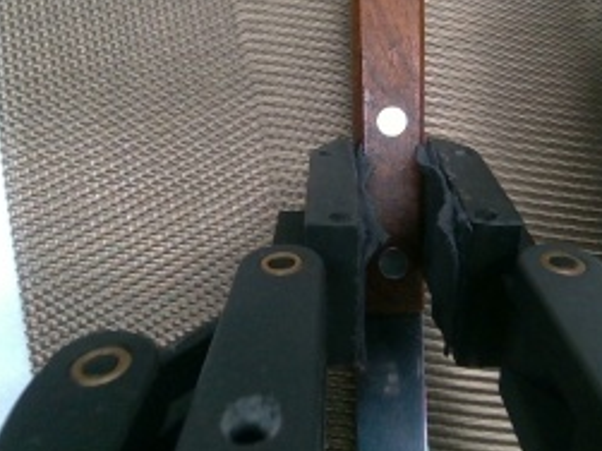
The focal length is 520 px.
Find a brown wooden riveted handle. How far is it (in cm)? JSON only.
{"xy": [392, 68], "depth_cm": 9.6}
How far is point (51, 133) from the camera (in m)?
0.120
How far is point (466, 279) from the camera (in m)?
0.078
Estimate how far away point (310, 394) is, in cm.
5.1
